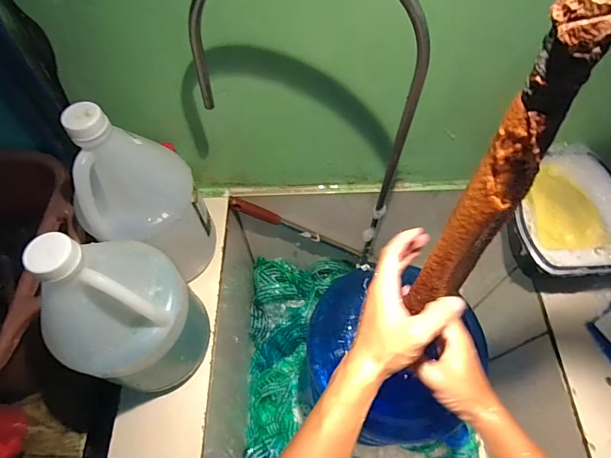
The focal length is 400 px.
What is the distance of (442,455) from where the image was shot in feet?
2.69

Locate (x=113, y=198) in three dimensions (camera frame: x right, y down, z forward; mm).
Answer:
(-225, -35, 459)

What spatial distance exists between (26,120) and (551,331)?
0.83 meters

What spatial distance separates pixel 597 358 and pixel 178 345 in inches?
22.29

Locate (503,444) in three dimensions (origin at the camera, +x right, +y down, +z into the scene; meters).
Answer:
(0.196, 0.215, 0.400)

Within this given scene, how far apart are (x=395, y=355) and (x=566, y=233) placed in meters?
0.37

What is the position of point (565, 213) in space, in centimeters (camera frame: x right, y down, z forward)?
(37.3, -2.2, 58.0)

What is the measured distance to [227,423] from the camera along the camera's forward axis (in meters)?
0.82

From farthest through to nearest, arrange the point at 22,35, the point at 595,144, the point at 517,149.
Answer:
the point at 595,144 → the point at 22,35 → the point at 517,149

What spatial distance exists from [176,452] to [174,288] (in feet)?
0.78

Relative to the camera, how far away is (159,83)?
1.852 feet

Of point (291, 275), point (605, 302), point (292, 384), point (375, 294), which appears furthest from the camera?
point (291, 275)

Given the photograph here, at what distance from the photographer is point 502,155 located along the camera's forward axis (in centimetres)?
25.9

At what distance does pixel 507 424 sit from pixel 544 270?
0.23 metres

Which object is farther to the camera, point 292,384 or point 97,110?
point 292,384

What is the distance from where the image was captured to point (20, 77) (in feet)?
1.63

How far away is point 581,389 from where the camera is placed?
545 mm

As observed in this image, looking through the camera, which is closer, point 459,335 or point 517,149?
point 517,149

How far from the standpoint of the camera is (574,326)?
0.58 meters

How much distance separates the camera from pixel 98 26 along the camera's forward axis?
47.0 centimetres

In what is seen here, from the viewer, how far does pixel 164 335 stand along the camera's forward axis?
1.372 ft

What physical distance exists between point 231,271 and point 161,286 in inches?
18.87

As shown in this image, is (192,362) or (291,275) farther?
(291,275)
